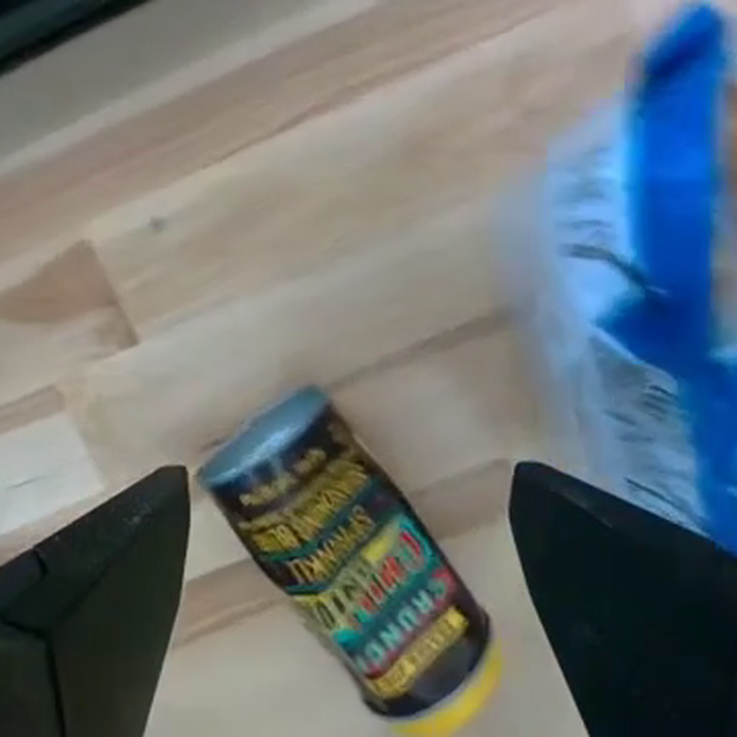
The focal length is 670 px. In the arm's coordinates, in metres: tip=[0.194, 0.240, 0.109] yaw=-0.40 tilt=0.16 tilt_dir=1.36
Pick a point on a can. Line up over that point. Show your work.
Can: at (351, 568)
Where the gripper would land: (332, 363)
Error right in the picture ≈ 0.006 m
Error up in the picture ≈ -0.054 m
Picture right, in the arm's axes = (cos(yaw), sin(yaw)) = (cos(-0.40), sin(-0.40)) = (0.921, -0.389)
Picture up, in the arm's axes = (-sin(yaw), cos(yaw)) = (0.389, 0.921)
Move = error right × picture right + error up × picture up = 0.006 × (0.921, -0.389) + (-0.054) × (0.389, 0.921) = (-0.015, -0.052) m
Goal = tip + move = (0.194, 0.240) + (-0.015, -0.052) = (0.179, 0.188) m
Length of the move = √((-0.015)² + (-0.052)²) = 0.054 m
Lined up to begin with (within 0.02 m)? 0.054 ≥ 0.02, so no
